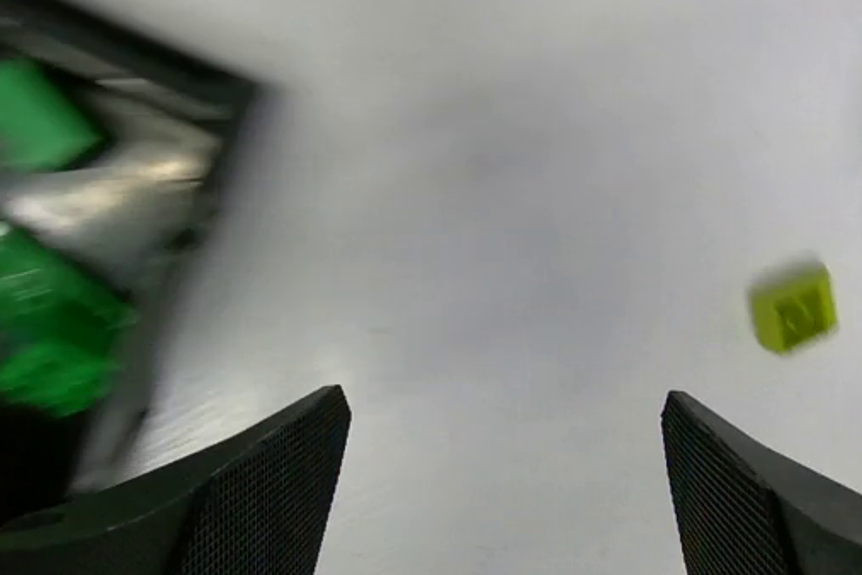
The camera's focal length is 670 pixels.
how far forward along the gripper's pointing direction is the black tray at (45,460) relative to the finger tips
A) 0.9 inches
B) 3.0 inches
C) 5.6 inches
D) 1.6 inches
D

would 13 inches of forward travel leave the gripper short of the lime green lego at (793,307)
A) Yes
B) No
B

lateral offset of the black tray from the gripper fingers?
A) 7.4 inches left
B) 7.4 inches right
A

